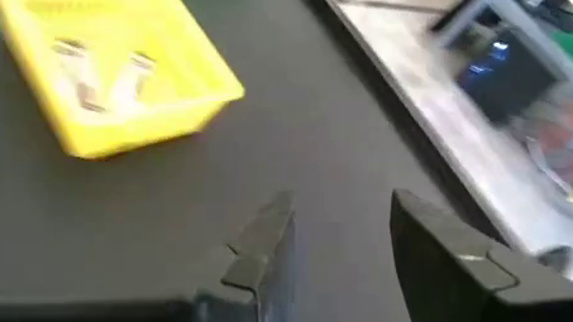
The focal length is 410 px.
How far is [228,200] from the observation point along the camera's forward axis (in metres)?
0.31

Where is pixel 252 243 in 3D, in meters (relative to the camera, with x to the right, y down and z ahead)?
(-0.006, 0.015, 0.078)

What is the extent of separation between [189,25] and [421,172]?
0.28 metres

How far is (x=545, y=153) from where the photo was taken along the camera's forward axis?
112.24 inches

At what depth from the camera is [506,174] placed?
237.9 centimetres

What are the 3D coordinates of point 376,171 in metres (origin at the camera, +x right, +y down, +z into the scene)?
(0.090, 0.010, 0.411)

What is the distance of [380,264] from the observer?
343mm

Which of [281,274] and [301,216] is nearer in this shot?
[281,274]

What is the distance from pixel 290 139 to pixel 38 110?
0.20 m

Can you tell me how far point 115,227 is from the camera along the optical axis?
0.26 m

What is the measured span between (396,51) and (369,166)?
236.3cm

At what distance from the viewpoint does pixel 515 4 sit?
267.7cm

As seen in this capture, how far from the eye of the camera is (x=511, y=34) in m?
2.58

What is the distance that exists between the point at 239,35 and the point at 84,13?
151 mm

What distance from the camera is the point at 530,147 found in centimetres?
275.7

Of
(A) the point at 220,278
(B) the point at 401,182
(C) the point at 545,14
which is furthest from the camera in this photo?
(C) the point at 545,14

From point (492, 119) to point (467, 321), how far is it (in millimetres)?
3020

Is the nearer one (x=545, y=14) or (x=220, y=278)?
(x=220, y=278)

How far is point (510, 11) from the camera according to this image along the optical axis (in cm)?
271.7

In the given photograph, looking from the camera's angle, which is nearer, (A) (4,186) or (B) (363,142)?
(A) (4,186)

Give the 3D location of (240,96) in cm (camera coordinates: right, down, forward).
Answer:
(-4.1, -5.9, 37.8)

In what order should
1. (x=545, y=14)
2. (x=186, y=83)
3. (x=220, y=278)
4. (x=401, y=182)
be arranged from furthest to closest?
(x=545, y=14)
(x=401, y=182)
(x=186, y=83)
(x=220, y=278)

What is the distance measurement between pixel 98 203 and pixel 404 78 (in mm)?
2369
